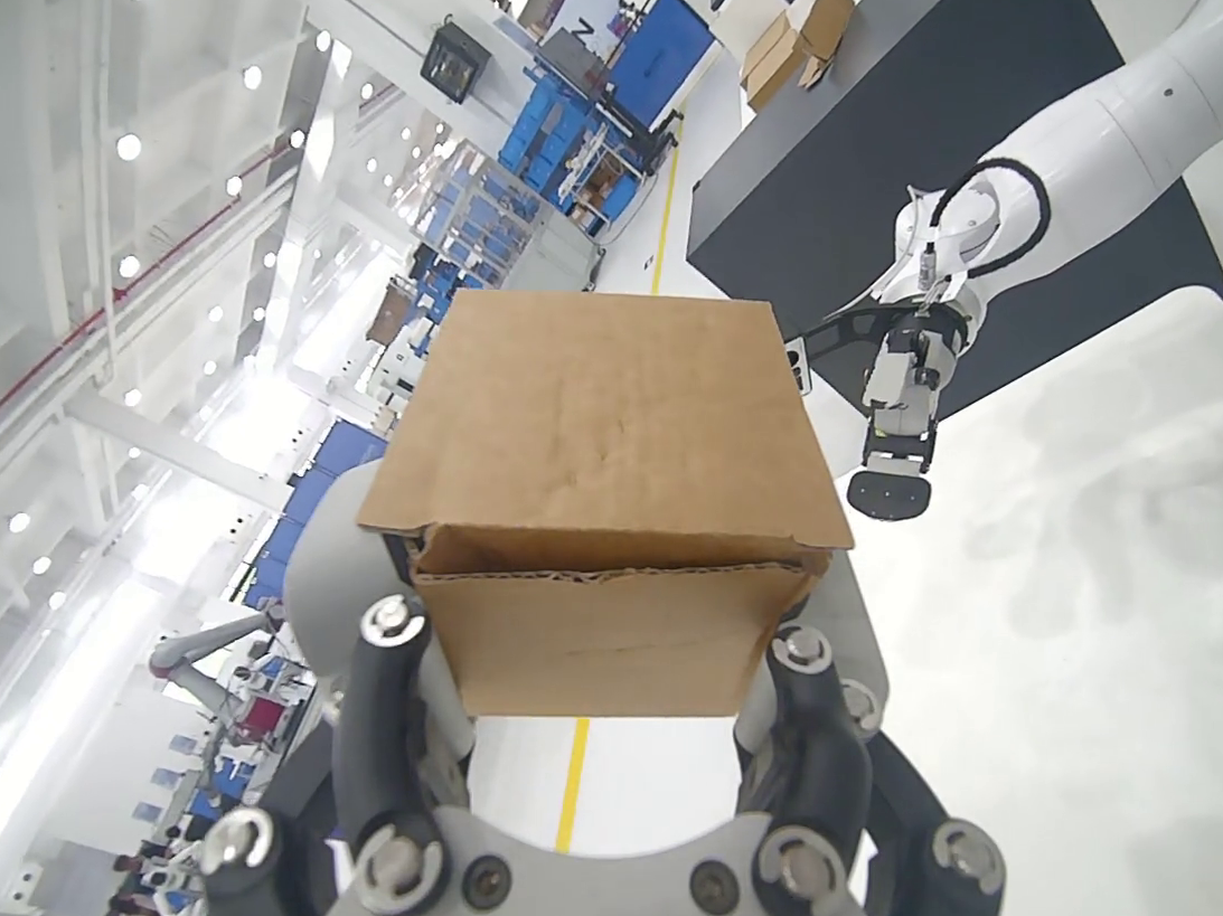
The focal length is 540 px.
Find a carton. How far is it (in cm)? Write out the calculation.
Position in the image: (601, 454)
Endpoints: (364, 503), (840, 505)
Size in the image = √((840 − 364)² + (505 − 503)²) = 476 px
True size ≈ 8.7 cm
Distance from the camera = focal length × true size / size in the image = 540 × 8.7 / 476 = 9.9 cm
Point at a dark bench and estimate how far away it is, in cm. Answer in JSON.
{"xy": [909, 135], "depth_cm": 88.7}
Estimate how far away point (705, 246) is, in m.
1.114
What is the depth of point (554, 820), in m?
2.063
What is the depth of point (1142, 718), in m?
0.400
